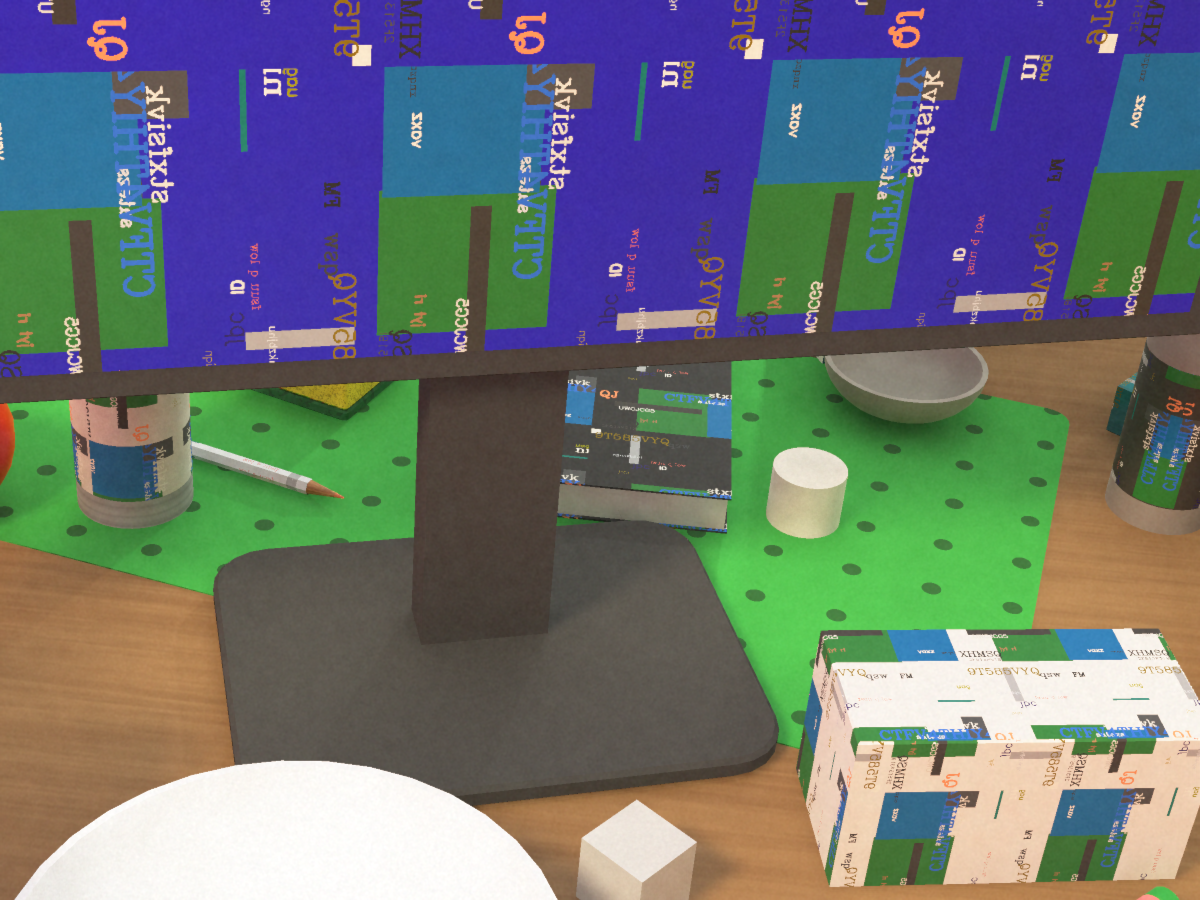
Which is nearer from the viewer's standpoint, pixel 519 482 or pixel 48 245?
pixel 48 245

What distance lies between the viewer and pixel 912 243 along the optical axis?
74.0cm

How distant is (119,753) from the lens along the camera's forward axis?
0.749 m

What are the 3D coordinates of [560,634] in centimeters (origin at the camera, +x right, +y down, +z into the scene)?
(-1.7, 7.9, 81.7)

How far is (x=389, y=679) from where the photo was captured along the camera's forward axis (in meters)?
0.783

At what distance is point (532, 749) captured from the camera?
2.474 ft

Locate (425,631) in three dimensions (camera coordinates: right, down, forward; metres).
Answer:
(-0.073, 0.076, 0.800)

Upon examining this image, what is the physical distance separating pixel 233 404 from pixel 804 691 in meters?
0.341

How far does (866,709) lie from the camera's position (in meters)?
0.694

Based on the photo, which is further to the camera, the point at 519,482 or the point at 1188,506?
the point at 1188,506

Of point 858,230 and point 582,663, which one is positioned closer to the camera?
point 858,230

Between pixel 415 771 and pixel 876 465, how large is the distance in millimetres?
335

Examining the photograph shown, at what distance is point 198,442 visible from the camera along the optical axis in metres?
0.938

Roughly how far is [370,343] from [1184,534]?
44.9 centimetres

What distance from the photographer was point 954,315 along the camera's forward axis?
2.508 feet

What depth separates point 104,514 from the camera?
87.1 centimetres

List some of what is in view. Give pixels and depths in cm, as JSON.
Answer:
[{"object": "monitor", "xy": [543, 259], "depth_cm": 70.4}, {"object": "cylinder", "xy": [806, 492], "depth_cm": 89.6}]

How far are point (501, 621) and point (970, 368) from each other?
1.131 feet
